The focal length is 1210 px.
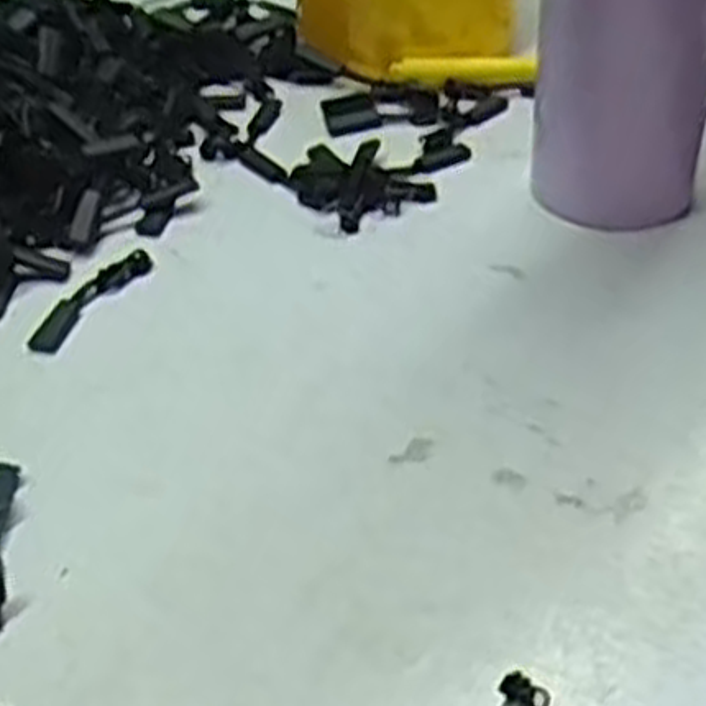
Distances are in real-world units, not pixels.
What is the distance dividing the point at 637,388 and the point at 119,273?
0.618 ft

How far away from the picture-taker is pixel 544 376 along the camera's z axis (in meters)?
0.385

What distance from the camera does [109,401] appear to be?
1.276 ft

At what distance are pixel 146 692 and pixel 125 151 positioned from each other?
234 millimetres

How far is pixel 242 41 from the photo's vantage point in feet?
1.874

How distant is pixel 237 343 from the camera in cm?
41.4

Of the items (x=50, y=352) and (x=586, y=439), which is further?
(x=50, y=352)

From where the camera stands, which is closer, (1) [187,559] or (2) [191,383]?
(1) [187,559]

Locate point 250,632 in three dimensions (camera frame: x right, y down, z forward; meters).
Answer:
(-0.027, 0.073, 0.315)

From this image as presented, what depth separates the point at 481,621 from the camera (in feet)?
1.025

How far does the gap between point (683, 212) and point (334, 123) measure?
0.155m

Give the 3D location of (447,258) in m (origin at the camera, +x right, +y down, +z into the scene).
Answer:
(0.035, -0.035, 0.443)

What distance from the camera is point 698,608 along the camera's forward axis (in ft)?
1.025

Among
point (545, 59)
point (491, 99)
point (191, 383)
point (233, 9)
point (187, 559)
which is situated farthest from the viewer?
point (233, 9)

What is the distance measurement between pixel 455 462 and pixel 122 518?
9.8 cm

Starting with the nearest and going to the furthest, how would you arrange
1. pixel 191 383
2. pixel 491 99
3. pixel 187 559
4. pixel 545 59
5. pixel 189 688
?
pixel 189 688 → pixel 187 559 → pixel 191 383 → pixel 545 59 → pixel 491 99

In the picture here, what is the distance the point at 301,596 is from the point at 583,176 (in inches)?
8.32

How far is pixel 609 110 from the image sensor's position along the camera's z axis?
445mm

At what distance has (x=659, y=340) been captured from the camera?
1.320 feet

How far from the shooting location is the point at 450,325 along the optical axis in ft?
1.349

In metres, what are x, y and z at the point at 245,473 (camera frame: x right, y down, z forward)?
(-0.032, 0.036, 0.361)

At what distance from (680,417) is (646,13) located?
0.490ft

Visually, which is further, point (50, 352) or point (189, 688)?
point (50, 352)
